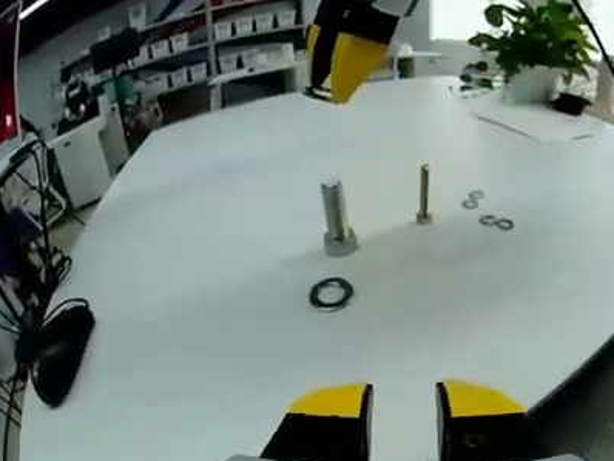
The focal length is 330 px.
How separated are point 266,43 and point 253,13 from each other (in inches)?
22.90

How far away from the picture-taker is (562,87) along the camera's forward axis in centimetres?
74.5

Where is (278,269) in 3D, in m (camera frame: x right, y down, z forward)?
(-0.027, 0.035, 0.303)

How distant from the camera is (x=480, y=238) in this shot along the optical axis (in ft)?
0.930

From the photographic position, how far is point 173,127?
102.2 centimetres

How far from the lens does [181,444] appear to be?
17.1 centimetres

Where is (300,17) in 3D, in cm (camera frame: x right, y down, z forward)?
(-33.5, -333.1, 442.0)

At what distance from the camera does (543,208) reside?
30.5 cm

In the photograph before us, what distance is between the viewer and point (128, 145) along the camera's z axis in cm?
347.8

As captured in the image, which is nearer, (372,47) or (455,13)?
(372,47)

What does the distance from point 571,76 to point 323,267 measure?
3.514 feet

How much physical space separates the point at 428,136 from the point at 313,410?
21.89 inches

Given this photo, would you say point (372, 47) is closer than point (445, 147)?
Yes

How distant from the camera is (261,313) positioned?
258 mm

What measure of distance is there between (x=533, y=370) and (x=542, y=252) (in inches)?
5.42

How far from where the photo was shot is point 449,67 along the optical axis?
327.5cm

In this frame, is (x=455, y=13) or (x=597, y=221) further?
(x=455, y=13)

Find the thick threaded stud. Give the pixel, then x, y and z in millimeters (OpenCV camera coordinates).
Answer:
(335, 216), at (25, -12, 286)
